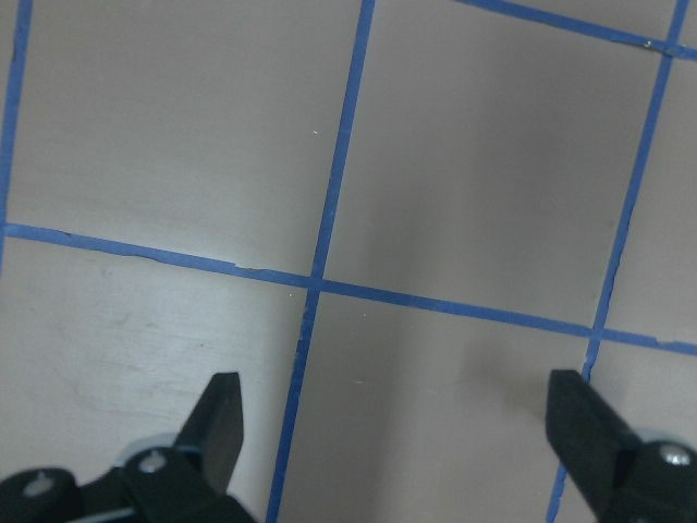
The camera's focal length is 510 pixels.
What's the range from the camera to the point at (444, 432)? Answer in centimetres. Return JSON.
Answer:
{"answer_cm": 42.5}
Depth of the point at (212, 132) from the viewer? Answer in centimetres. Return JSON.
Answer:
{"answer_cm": 38.3}
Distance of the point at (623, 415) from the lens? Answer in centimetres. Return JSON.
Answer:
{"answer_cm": 43.9}
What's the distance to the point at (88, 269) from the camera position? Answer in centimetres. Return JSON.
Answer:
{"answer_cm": 38.6}
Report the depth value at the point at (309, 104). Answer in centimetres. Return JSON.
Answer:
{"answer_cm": 38.7}
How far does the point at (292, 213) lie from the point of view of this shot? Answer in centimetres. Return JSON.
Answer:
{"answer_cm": 39.5}
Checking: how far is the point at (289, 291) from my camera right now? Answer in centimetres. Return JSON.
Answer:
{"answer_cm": 40.1}
